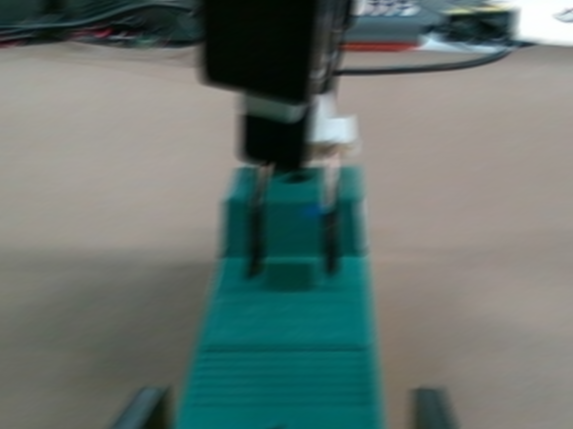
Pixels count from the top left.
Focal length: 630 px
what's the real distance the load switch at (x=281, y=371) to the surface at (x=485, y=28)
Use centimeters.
64.6
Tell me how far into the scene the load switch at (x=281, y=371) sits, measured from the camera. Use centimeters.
14.3
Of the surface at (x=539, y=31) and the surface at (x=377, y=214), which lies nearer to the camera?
surface at (x=377, y=214)
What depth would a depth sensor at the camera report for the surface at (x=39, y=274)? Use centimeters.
24.6
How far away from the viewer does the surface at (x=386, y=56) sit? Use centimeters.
59.0
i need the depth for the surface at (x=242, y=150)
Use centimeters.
18.9
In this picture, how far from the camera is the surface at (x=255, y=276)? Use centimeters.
17.8
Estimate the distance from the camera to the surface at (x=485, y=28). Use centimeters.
69.6
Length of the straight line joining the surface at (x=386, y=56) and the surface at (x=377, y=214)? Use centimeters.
34.5
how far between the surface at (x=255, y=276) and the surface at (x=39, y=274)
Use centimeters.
10.8
